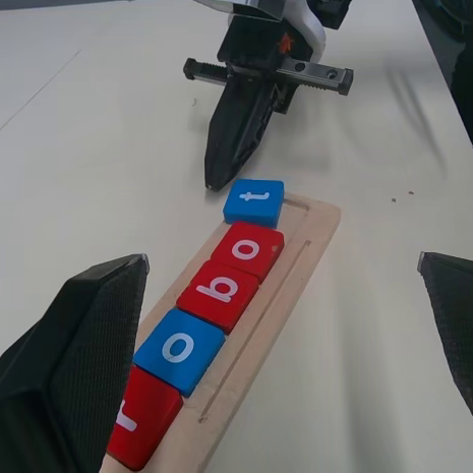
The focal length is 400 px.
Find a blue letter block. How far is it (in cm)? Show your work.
Pixel: (178, 351)
Edges: (160, 379), (198, 318)
Apparent size = √((198 - 160)² + (379 - 318)²) = 72 px
Actual size ≈ 3.3 cm
Distance from the camera = focal length × actual size / apparent size = 400 × 3.3 / 72 = 18.3 cm
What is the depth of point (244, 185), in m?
0.25
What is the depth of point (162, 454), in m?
0.16
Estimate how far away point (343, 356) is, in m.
0.19
